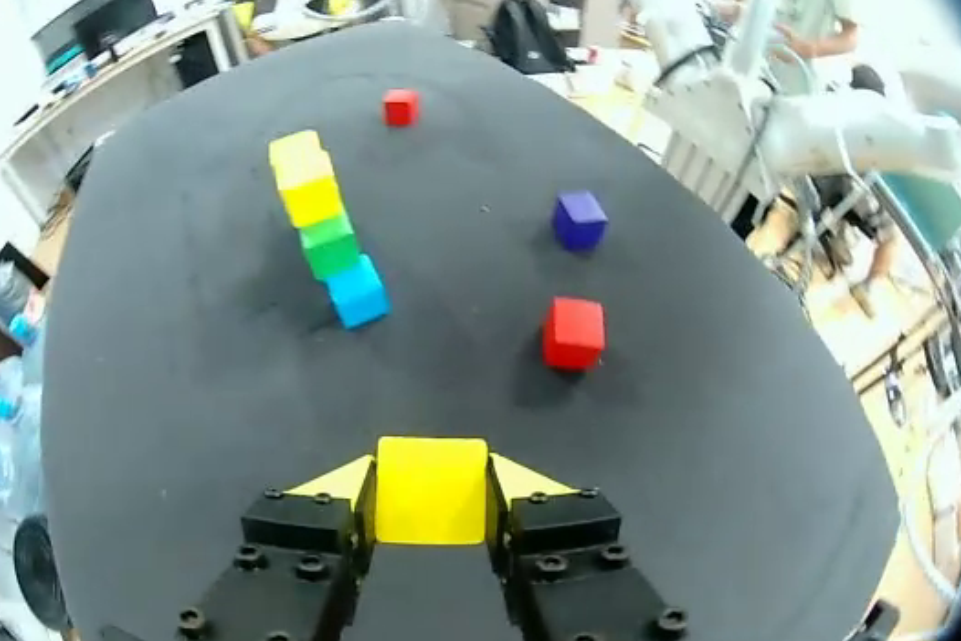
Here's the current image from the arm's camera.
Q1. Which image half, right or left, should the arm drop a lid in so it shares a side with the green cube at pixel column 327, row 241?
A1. left

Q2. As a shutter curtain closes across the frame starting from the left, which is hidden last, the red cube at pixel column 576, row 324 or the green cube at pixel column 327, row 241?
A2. the red cube

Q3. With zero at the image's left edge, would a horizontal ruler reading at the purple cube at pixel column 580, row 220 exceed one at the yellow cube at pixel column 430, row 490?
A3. yes

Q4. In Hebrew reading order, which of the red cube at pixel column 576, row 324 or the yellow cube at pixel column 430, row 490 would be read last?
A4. the yellow cube

